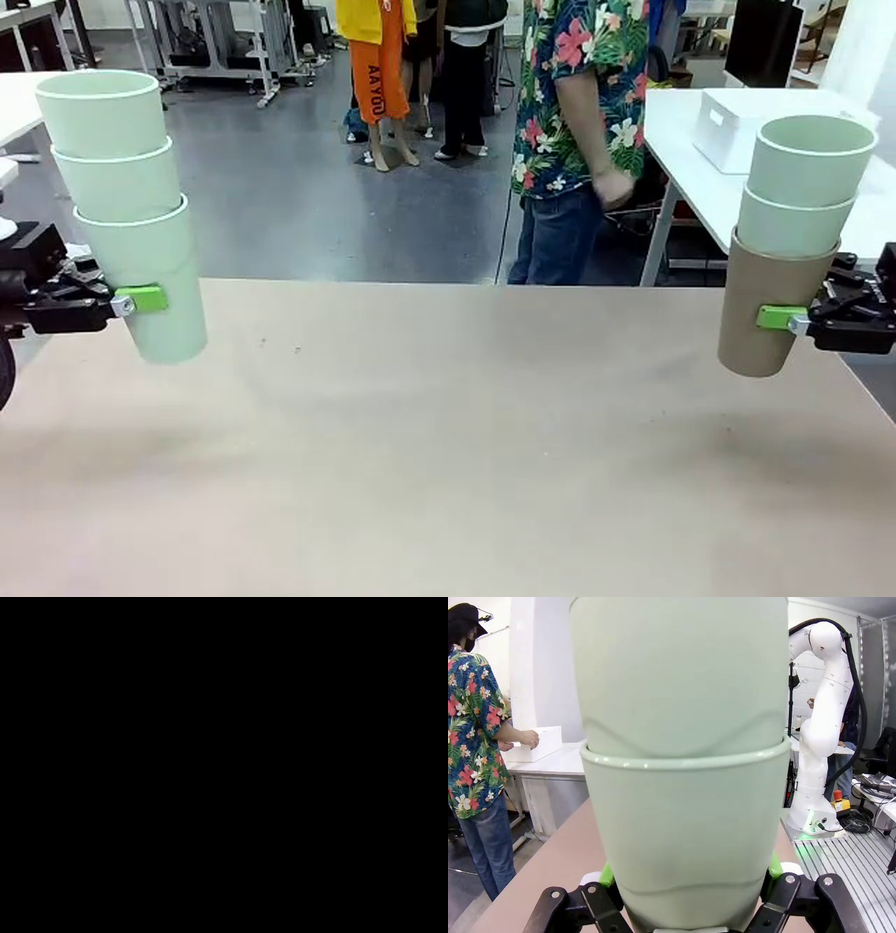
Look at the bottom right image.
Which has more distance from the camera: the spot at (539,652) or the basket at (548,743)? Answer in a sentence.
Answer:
Of the basket at (548,743) and the spot at (539,652), the more distant from the viewpoint is the spot at (539,652).
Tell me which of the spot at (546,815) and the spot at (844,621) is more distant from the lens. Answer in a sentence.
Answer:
Comparing how far the spot at (546,815) and the spot at (844,621) are from the camera, the farther is the spot at (844,621).
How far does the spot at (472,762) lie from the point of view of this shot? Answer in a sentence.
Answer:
Along the camera's viewing axis, the spot at (472,762) is 2.5 ft out.
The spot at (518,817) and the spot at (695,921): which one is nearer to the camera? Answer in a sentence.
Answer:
For the spot at (518,817) versus the spot at (695,921), closer to the camera is the spot at (695,921).
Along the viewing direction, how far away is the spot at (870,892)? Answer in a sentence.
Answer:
The spot at (870,892) appears at a camera distance of 1.6 ft.
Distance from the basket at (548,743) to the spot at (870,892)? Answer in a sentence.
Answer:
The spot at (870,892) and the basket at (548,743) sit about 5.6 ft from each other.
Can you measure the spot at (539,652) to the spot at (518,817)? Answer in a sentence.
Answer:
The distance of the spot at (539,652) from the spot at (518,817) is about 5.8 ft.
